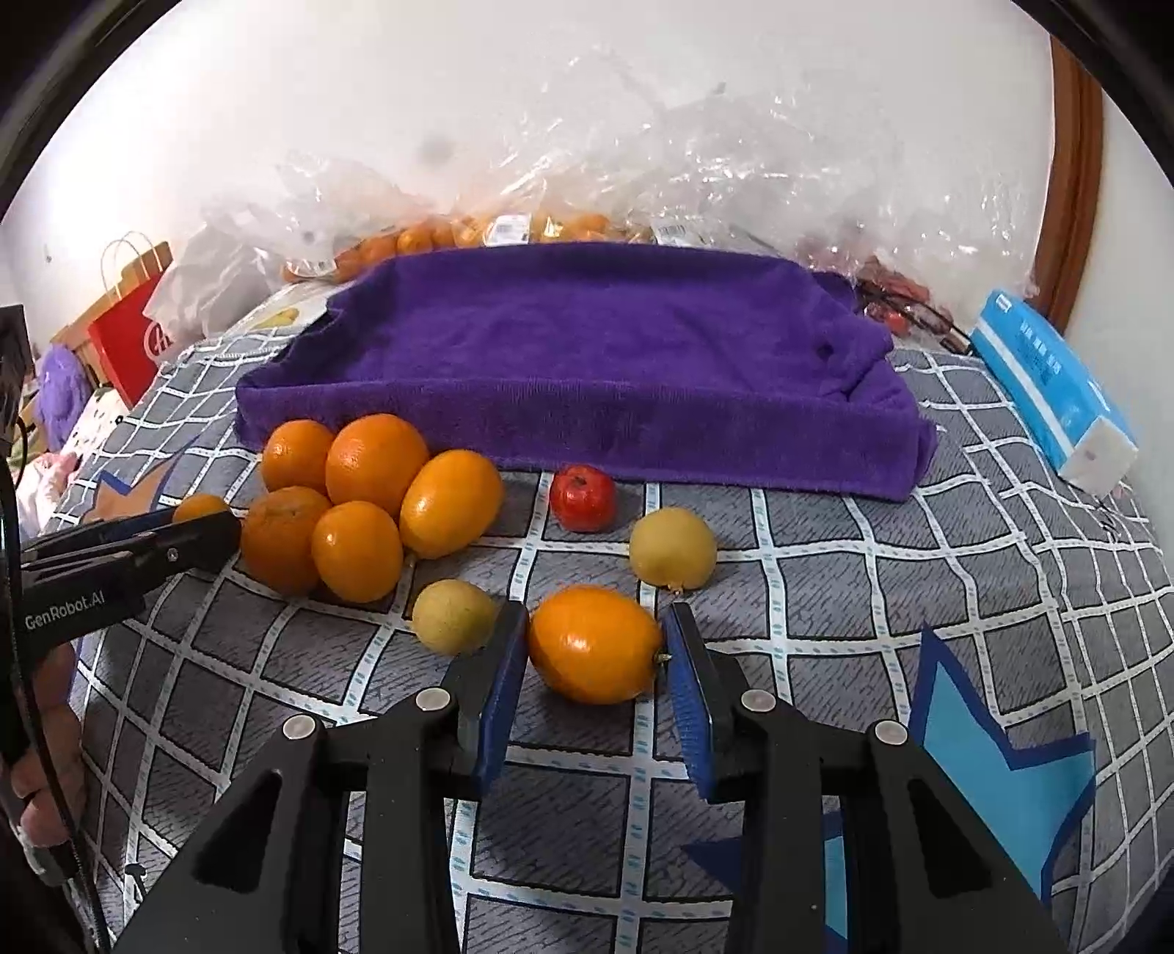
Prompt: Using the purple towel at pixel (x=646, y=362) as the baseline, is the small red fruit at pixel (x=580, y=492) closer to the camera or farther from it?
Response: closer

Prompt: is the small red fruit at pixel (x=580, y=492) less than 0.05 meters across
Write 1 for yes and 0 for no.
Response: 1

